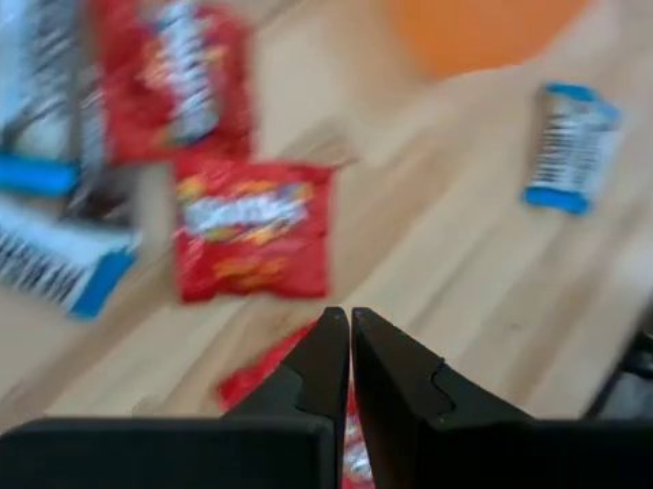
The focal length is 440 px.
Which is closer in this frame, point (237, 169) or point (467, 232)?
point (237, 169)

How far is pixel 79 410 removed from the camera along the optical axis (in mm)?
189

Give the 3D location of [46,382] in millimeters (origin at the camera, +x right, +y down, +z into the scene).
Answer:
(-120, 59, 183)

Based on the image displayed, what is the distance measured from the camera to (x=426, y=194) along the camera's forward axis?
275 mm

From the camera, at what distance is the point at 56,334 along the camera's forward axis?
0.602 feet

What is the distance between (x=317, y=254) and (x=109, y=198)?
0.104 meters

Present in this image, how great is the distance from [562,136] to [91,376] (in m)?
0.322

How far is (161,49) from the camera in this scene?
0.185m

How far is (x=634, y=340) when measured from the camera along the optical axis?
1.272ft

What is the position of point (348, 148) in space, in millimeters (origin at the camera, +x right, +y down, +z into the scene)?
(12, -53, 247)

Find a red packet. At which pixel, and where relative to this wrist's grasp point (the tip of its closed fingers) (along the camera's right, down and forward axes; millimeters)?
(253, 226), offset (-42, -29, 105)

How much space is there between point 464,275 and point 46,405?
0.242m

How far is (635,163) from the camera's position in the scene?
0.380 m

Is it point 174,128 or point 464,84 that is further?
point 464,84

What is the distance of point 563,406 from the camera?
34.8cm

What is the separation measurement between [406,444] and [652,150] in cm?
43.6

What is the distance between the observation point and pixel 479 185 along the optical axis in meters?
0.295

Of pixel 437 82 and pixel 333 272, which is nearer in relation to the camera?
pixel 333 272
